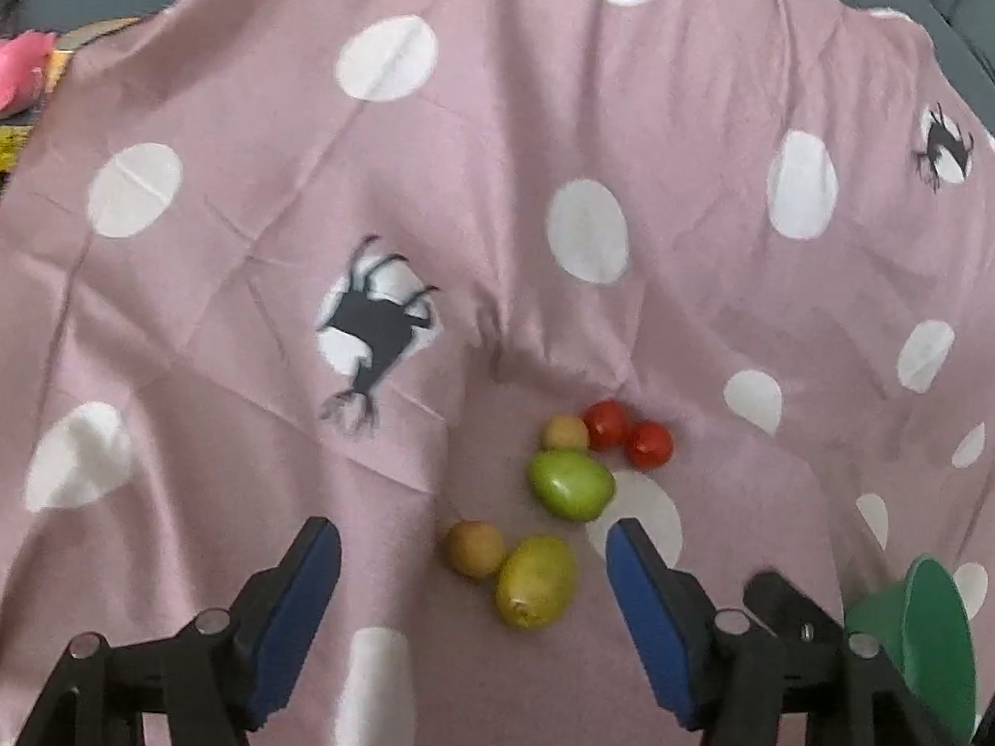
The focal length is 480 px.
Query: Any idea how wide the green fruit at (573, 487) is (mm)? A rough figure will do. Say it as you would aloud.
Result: forty-three millimetres
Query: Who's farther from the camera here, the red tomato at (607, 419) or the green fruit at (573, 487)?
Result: the red tomato
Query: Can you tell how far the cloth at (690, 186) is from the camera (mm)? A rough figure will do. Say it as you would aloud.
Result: two hundred seventy-two millimetres
